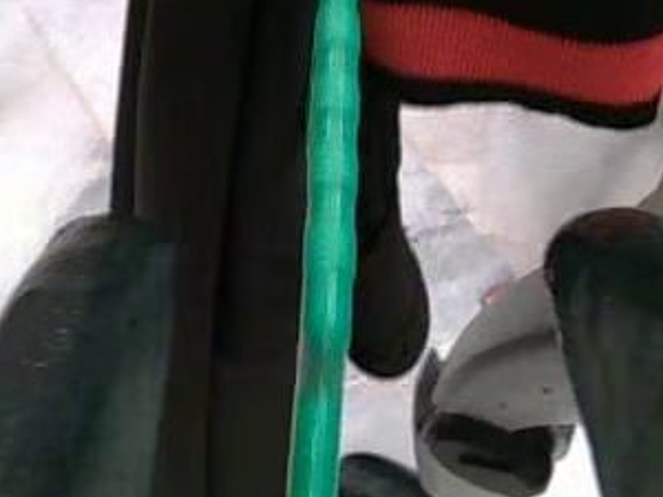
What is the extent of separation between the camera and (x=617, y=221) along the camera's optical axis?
101 mm

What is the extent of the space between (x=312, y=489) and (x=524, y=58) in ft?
0.329

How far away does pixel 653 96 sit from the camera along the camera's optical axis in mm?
171

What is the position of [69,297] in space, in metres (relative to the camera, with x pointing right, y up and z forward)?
(-0.021, -0.004, 0.072)

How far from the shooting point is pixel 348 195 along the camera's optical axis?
0.339 feet

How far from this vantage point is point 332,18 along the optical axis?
0.110m

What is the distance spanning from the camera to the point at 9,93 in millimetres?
1041

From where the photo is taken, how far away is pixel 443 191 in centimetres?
108.5

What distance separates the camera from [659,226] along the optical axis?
0.096 metres

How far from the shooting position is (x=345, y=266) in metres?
0.100

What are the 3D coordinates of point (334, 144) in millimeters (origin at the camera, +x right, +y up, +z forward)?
(0, 12, 105)

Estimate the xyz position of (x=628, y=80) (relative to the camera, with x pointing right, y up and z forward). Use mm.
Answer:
(55, 31, 165)

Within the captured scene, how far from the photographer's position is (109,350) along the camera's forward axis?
70 millimetres
